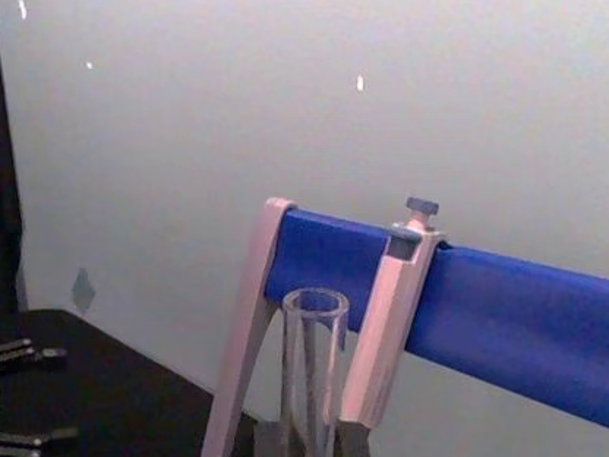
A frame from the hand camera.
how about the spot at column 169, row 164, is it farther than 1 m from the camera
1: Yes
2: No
2

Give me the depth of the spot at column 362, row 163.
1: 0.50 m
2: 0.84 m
1

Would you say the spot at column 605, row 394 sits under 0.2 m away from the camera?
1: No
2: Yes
1

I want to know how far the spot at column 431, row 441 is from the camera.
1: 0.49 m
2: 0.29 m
1

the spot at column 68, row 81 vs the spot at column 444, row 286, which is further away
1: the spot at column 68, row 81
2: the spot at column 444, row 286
1

